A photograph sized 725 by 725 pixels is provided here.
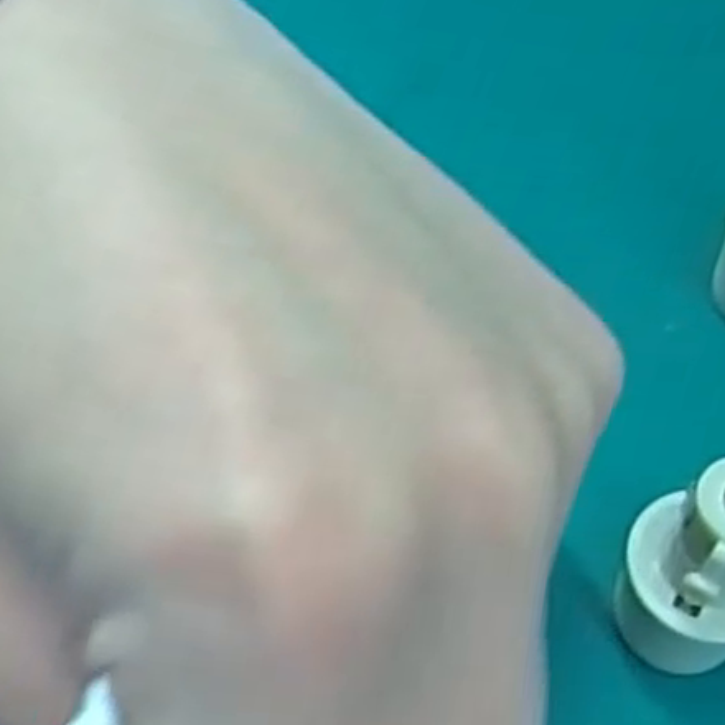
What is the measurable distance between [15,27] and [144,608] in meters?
0.07

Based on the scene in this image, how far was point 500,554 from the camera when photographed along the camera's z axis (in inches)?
4.35

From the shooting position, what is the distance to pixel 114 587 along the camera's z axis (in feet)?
0.35

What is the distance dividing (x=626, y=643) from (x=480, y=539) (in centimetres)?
9.2

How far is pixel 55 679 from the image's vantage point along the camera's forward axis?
0.13m

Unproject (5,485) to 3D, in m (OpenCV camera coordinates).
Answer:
(-0.036, 0.012, 0.118)

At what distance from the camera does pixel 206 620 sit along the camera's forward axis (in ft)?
0.33

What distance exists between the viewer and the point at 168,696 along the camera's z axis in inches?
4.21

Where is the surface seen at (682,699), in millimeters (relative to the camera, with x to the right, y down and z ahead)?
(52, 54, 190)

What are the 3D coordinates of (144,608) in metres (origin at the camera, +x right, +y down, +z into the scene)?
(-0.020, 0.022, 0.104)

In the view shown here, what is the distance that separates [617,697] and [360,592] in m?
0.10

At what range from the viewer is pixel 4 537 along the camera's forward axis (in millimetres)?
123

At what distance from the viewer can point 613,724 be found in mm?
187

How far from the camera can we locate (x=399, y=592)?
0.10m

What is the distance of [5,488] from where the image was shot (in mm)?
119
